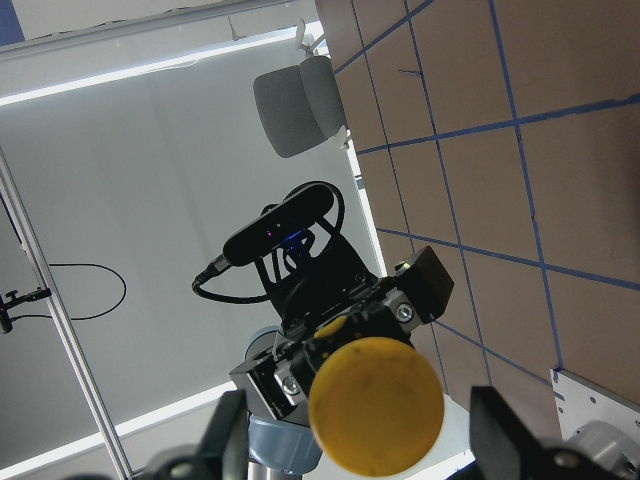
Looking at the spot at pixel (542, 116) and the spot at pixel (449, 368), the camera sits closer to the spot at pixel (542, 116).
Looking through the camera, the spot at pixel (576, 346) is about seventy-four centimetres away.
The spot at pixel (358, 99) has a depth from the camera of one hundred twenty-three centimetres.
The camera sees the spot at pixel (615, 449) at a depth of sixty-eight centimetres.
The estimated depth of the spot at pixel (326, 105) from the camera is one hundred ninety-five centimetres.
